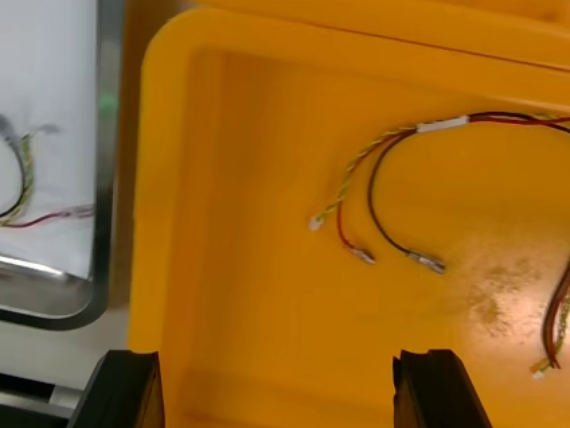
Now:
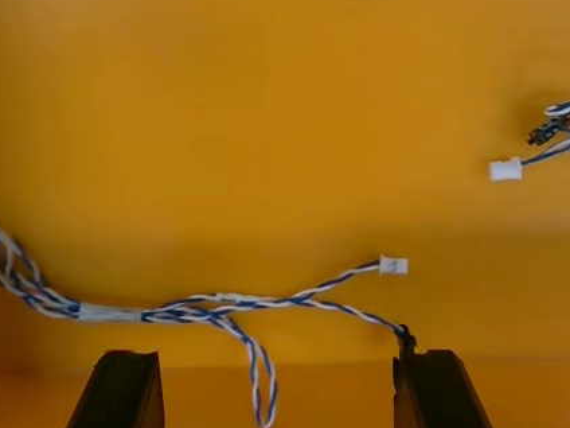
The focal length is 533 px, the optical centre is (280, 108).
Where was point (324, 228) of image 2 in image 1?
out of view
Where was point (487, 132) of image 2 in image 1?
out of view
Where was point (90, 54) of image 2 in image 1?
out of view
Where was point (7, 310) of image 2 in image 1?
out of view
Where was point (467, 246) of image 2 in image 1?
out of view
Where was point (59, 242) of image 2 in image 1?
out of view
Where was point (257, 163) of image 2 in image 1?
out of view
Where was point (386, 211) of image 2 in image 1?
out of view
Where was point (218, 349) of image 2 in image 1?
out of view
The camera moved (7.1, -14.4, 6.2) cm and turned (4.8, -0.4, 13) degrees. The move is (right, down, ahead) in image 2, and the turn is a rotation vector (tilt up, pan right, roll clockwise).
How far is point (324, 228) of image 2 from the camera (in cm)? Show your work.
Match in image 1: out of view, so can't triangulate
Depth ≈ 16.0 cm
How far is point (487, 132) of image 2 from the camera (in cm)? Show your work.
Match in image 1: out of view, so can't triangulate
Depth ≈ 14.9 cm
